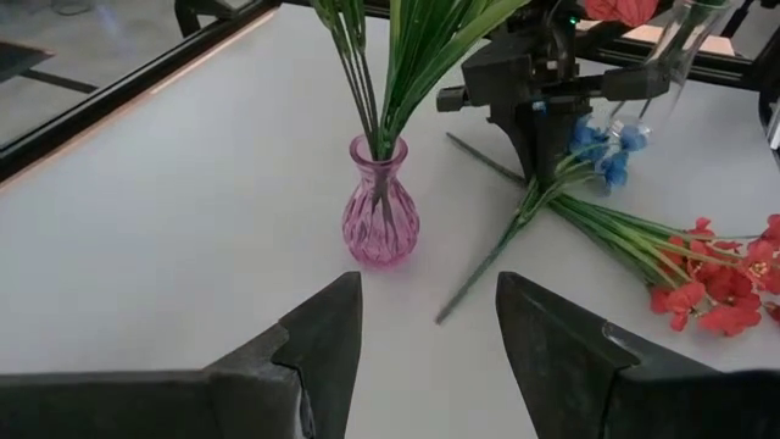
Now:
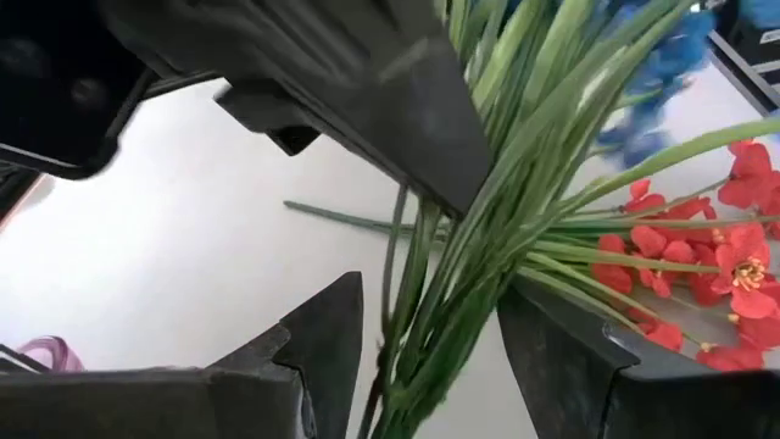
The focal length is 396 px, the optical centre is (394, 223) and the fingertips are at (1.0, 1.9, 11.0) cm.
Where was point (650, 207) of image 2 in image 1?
[703, 235]
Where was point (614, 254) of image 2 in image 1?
[676, 246]
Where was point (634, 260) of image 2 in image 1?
[687, 252]
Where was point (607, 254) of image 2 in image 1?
[672, 245]
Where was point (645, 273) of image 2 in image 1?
[690, 262]
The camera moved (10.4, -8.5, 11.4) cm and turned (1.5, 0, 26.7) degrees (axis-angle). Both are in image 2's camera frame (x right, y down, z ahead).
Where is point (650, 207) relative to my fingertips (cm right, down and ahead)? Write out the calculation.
Same point in image 1: (703, 235)
Lens distortion: small
Without the rotation = (703, 235) rotated by (-1.5, 0, -26.7) degrees = (677, 105)
Shift in y = 105 − 207 = -102 px
Pixels from centre = 105 − 223 = -118 px
Depth = (focal length × move down − pixels from centre × move ahead) / shift = (396 × (-8.5) − (-118) × 11.4) / (-102) = (-3366 − (-1345.2)) / (-102) = -2020.8 / (-102) = 19.8 cm
Right of the camera = (x − centre x) × depth / focal length = (650 − 394) × 19.8 / 396 = 12.8 cm
Down from the camera = (y − centre y) × depth / focal length = (207 − 223) × 19.8 / 396 = -0.8 cm
Offset = (right, down, depth) − fingertips = (12.8, -0.8, 19.8) − (1.0, 1.9, 11.0) = (11.8, -2.7, 8.8) cm
Between the fingers? no
